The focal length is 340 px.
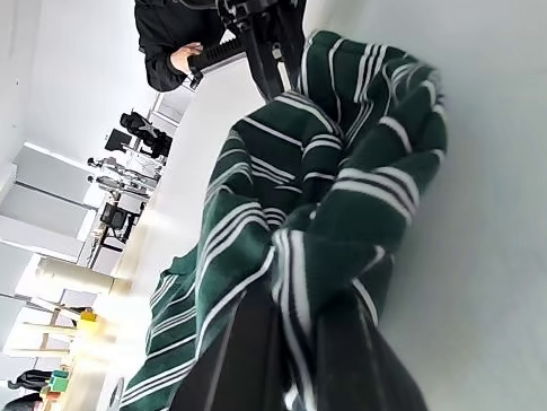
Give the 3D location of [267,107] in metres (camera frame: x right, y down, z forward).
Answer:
(-0.002, -0.047, 0.175)

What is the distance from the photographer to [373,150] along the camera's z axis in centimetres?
10.5

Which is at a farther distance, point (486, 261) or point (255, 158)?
point (255, 158)

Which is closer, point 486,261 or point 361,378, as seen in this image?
point 361,378

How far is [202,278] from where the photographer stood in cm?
10.8

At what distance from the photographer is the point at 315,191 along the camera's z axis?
14.1 centimetres

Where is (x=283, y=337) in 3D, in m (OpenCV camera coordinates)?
(0.002, 0.028, 0.069)

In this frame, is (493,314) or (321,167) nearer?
(493,314)

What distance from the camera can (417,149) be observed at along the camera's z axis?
10.8cm

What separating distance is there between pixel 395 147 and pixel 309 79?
82 mm

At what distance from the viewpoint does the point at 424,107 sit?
0.396 ft

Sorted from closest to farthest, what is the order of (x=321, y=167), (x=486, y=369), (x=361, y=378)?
(x=361, y=378) < (x=486, y=369) < (x=321, y=167)

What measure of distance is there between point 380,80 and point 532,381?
0.13 metres

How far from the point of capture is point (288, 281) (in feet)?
0.24

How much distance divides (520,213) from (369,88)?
8.5 cm

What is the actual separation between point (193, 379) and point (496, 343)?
8.6 cm

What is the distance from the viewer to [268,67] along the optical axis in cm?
24.7

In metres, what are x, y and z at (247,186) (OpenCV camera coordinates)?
(-0.010, -0.007, 0.140)

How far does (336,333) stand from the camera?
6.3cm

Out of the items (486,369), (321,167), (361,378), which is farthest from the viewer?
(321,167)

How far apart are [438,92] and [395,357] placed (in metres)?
0.11

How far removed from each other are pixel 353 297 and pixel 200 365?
0.03m

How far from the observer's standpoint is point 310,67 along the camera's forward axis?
0.18m
